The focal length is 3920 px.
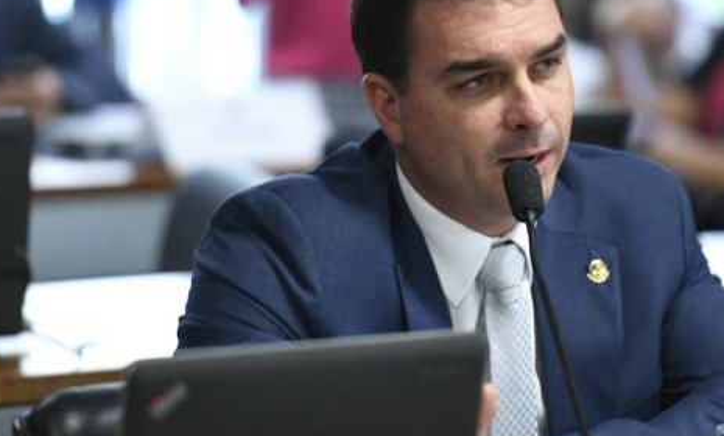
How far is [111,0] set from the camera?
44.8 ft

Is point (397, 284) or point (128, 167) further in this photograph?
point (128, 167)

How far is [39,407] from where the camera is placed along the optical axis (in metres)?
3.69

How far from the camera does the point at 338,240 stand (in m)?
4.29

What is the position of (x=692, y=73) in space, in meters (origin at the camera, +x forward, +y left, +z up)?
(11.69, -0.98, 0.43)

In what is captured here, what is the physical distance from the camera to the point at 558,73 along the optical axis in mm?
4266

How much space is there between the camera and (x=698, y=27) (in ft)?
46.8

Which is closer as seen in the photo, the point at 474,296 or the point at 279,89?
the point at 474,296

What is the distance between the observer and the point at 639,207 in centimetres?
463

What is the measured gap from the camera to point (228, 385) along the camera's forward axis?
2.65 m

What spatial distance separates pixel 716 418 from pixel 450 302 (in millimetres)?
347

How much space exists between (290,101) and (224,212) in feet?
17.9

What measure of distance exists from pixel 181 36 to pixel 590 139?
316 inches

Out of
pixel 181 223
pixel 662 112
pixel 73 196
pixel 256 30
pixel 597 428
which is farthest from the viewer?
pixel 256 30

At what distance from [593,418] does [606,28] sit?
8170mm

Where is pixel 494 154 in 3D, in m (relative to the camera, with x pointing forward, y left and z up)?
(4.22, -0.14, 0.07)

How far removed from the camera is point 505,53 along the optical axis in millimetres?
4189

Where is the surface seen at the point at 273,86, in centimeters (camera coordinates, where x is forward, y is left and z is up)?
(1019, 23, 34)

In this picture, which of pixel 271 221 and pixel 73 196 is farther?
pixel 73 196

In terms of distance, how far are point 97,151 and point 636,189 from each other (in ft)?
17.4

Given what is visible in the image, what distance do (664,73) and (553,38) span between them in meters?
8.03

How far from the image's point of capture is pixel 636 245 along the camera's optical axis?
4566 millimetres

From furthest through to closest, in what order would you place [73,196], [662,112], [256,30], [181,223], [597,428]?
[256,30] → [662,112] → [73,196] → [181,223] → [597,428]
